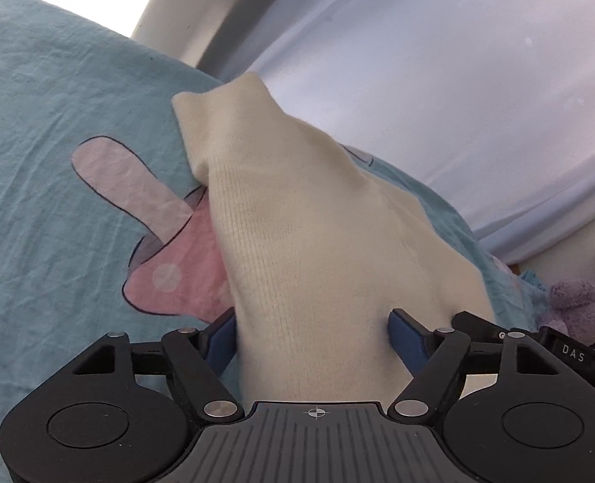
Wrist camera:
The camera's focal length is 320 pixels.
What's the depth of the surface at column 512, row 348 in this frame (inches)? -> 3.0 in
Find the depth of the surface at column 47, row 152. (Unit: inches) -> 5.2 in
Check whether the surface at column 271, row 28 lies at a greater depth than the surface at column 79, row 305. Reply YES or NO. -> YES
Of the two, the surface at column 569, row 181 and the surface at column 135, row 26, which one is farther back? -> the surface at column 569, row 181
How far away from the viewer does the surface at column 90, row 381 sit (inches)? -> 2.5 in
If I drew a straight line from the surface at column 569, row 181 to the surface at column 271, row 28, how long would it be (inches)? -> 24.2 in
